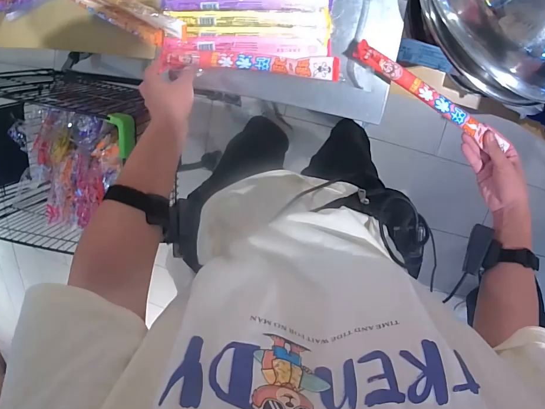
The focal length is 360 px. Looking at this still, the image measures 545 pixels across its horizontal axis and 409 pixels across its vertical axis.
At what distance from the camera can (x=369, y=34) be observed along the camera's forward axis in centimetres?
48.8

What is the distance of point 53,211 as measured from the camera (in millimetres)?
922

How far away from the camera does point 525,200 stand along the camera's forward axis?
0.441 meters

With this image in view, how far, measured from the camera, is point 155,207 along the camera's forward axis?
39.1 centimetres

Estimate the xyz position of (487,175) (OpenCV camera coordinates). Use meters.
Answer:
(0.336, -0.041, 0.496)

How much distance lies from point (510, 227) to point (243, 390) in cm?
42.3

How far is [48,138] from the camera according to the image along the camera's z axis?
2.845 ft

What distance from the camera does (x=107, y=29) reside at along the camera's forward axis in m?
0.575

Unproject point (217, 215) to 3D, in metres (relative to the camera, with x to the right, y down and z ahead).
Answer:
(-0.083, 0.017, 0.543)

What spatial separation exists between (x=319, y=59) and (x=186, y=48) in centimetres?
21.7

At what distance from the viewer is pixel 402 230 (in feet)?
1.594

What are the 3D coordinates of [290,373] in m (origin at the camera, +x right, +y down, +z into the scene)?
(0.013, 0.129, 0.254)

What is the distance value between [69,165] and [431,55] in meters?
0.888

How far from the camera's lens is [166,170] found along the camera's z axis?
0.430 m

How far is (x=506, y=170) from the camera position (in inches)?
18.03
